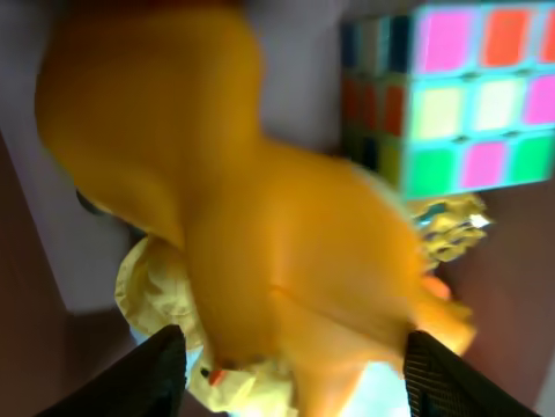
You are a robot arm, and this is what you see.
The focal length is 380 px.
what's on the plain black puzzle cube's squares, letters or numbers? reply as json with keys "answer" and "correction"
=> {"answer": null, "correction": "the puzzle cube isn't plain black, it has multicoloured squares with pale blue edges, and no letters or numbers can be seen on them"}
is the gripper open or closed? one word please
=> open
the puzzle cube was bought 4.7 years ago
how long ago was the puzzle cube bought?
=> 4.7 years ago
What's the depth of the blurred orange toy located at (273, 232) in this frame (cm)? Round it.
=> Roughly 9 cm from the viewpoint.
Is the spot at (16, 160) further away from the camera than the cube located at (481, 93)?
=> yep
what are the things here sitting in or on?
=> they're piled together on a greyish surface with brown sides, which looks like the inside of a box or bin.
